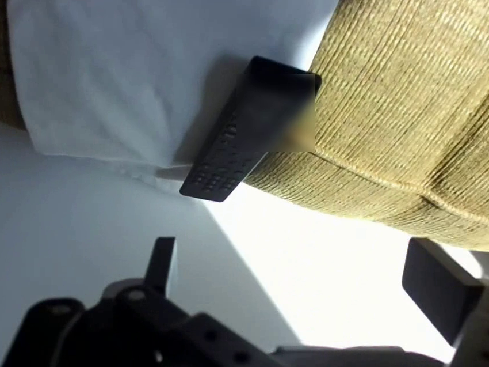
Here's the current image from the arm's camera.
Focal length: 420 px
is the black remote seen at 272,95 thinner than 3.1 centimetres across nope
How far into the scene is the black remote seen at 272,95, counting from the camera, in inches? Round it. ~10 inches
